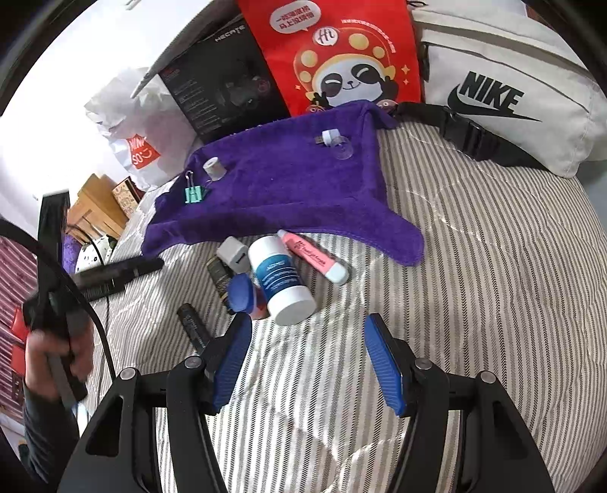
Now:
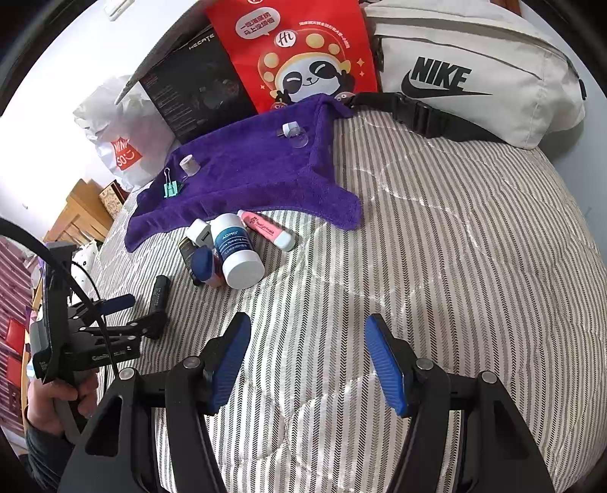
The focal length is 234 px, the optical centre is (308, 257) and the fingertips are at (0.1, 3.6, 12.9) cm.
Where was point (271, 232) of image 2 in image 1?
[322, 263]
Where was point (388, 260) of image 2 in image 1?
[449, 303]
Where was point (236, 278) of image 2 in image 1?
[285, 316]
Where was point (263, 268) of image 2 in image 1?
[314, 304]
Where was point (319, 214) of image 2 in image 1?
[374, 243]
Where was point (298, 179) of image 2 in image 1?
[353, 205]
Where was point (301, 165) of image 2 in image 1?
[351, 185]
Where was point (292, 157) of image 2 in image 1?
[337, 170]
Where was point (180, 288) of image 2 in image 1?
[210, 314]
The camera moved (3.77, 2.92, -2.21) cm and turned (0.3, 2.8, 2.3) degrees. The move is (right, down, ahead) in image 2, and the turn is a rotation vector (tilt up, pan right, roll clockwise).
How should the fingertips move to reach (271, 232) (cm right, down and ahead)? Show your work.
Match in image 1: (322, 263)
Lens distortion: small
Corrected for the turn = (322, 263) rotated by (-0.3, -2.8, -2.3) degrees = (311, 264)
Shift in x = 311 - 271 = 40 px
Pixels from centre = 311 - 308 = 3 px
Depth = (focal length * move right - pixels from centre * move ahead) / shift = (234 * 3.77 - 3 * (-2.21)) / 40 = (882.18 - (-6.63)) / 40 = 888.81 / 40 = 22.2 cm
Right of the camera = (x - centre x) * depth / focal length = (271 - 308) * 22.2 / 234 = -3.5 cm
Down from the camera = (y - centre y) * depth / focal length = (232 - 257) * 22.2 / 234 = -2.4 cm
From the fingertips = (right, down, depth) - fingertips = (-3.5, -2.4, 22.2) - (0.1, 3.6, 12.9) = (-3.6, -6.0, 9.3) cm
Would the fingertips close on that exact spot? no
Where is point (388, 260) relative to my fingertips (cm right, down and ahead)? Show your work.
Match in image 1: (449, 303)
Lens distortion: too large to triangulate
Depth: about 18.2 cm
Right of the camera: about 6.5 cm
Down from the camera: about 0.3 cm
From the fingertips = (right, down, depth) - fingertips = (6.5, 0.3, 18.2) - (0.1, 3.6, 12.9) = (6.4, -3.3, 5.3) cm
Would the fingertips close on that exact spot? no
